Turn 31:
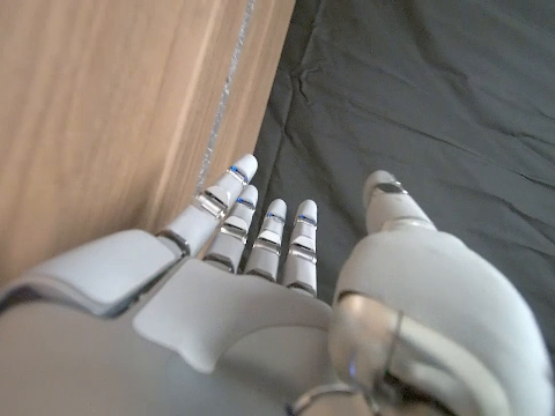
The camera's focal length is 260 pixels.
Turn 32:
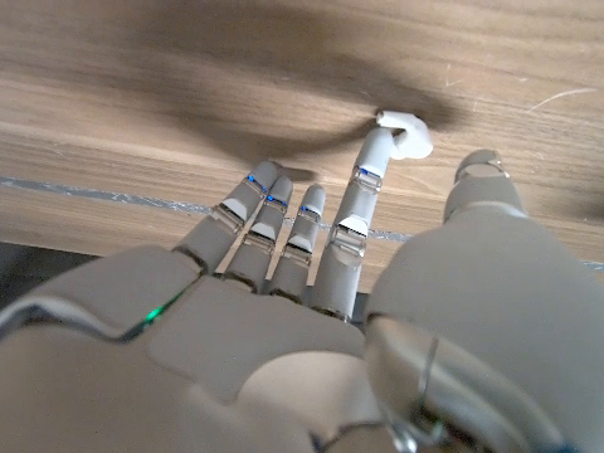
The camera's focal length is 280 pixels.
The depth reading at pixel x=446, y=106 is fourteen centimetres.
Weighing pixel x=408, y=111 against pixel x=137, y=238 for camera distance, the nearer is pixel x=408, y=111.
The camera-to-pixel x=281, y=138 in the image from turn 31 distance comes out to fifty-seven centimetres.
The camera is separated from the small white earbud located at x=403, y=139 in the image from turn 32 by fifteen centimetres.
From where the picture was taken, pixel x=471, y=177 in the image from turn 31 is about sixty-two centimetres away.
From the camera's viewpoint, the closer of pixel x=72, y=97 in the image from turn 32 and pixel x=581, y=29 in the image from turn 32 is pixel x=581, y=29 in the image from turn 32.
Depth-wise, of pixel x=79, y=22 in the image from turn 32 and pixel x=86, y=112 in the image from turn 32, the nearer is pixel x=79, y=22 in the image from turn 32.
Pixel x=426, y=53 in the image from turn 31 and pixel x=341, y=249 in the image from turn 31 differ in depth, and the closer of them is pixel x=341, y=249 in the image from turn 31.
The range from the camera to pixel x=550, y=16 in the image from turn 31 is seventy-one centimetres.
